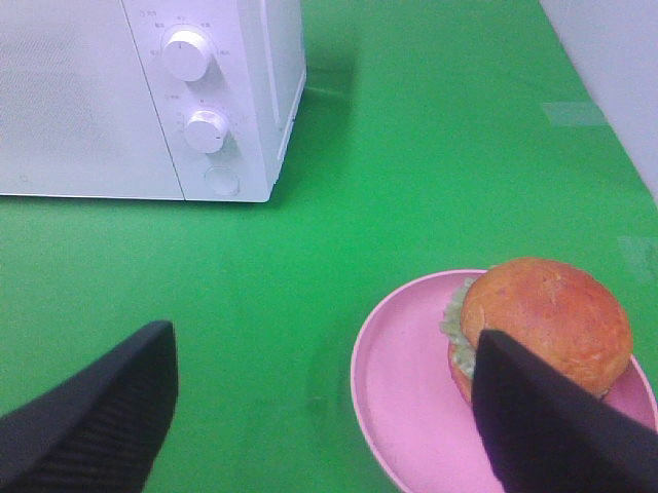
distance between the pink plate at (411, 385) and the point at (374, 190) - 23 centimeters
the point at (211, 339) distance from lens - 44 centimeters
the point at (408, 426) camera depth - 37 centimeters
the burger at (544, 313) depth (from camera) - 31 centimeters
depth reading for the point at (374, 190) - 56 centimeters
